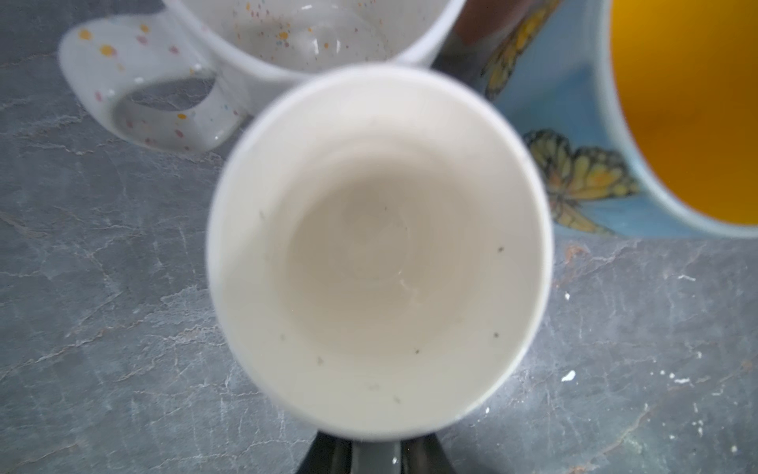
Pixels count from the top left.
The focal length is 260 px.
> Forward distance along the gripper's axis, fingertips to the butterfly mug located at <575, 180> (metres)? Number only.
0.008
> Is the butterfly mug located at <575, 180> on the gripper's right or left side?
right
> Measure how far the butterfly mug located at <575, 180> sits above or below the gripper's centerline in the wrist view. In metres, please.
0.070 up
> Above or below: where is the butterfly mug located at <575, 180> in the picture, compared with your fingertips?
above
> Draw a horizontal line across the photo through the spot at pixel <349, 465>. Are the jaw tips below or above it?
above
